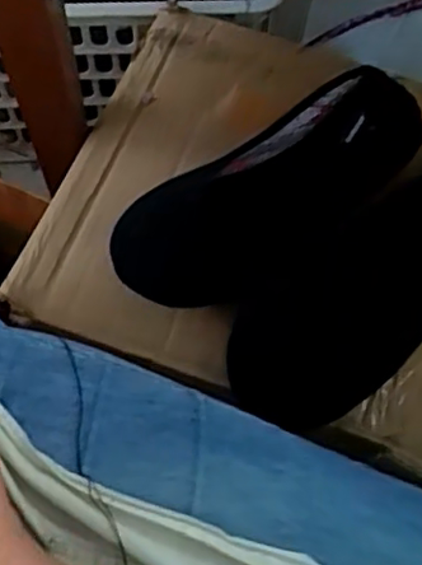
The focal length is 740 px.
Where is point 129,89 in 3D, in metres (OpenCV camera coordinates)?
(-0.071, -0.167, 0.636)

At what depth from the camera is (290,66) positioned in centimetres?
63.9

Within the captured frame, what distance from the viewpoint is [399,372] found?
542mm

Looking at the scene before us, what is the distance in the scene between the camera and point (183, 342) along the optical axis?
557mm

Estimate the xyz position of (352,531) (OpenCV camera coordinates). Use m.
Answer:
(0.064, 0.113, 0.345)

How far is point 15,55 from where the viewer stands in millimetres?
546

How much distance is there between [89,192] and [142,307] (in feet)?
0.378

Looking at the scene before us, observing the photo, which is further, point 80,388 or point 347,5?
point 347,5

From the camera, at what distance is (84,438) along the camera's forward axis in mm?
370

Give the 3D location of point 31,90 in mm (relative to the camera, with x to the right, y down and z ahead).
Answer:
(-142, -151, 581)

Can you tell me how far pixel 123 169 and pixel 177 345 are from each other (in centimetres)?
15.4

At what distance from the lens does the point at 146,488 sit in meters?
0.353

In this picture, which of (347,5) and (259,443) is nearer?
(259,443)

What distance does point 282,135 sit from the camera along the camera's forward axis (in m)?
0.559

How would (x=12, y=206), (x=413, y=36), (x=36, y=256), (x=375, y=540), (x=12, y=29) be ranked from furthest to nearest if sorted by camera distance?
(x=413, y=36)
(x=12, y=206)
(x=36, y=256)
(x=12, y=29)
(x=375, y=540)

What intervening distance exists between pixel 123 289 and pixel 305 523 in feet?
0.808

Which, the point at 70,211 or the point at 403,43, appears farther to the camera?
the point at 403,43

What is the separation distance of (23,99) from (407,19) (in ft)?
1.704

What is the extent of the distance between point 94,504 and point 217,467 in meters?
0.061

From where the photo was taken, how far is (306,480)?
361 millimetres

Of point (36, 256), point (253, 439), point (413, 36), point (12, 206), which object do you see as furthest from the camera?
point (413, 36)

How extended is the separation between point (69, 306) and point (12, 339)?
0.139m

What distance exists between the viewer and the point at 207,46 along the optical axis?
2.134 ft
